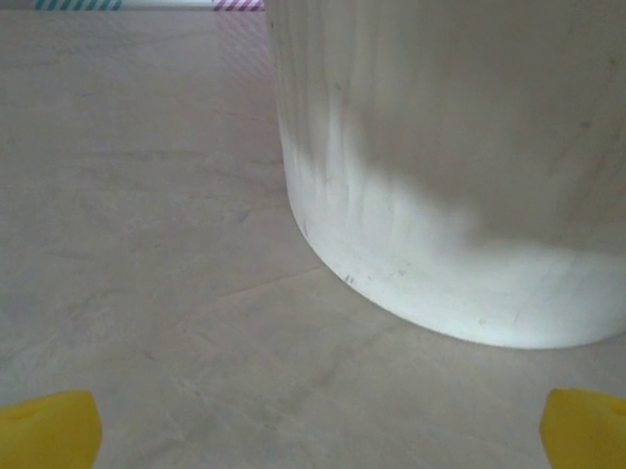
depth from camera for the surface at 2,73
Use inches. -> 13.7 in
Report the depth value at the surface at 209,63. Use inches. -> 14.2 in
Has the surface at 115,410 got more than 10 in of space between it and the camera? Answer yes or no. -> No
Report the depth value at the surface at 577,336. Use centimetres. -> 17.9 cm
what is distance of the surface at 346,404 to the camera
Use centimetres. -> 16.9 cm
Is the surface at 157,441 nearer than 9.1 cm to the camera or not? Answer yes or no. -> No
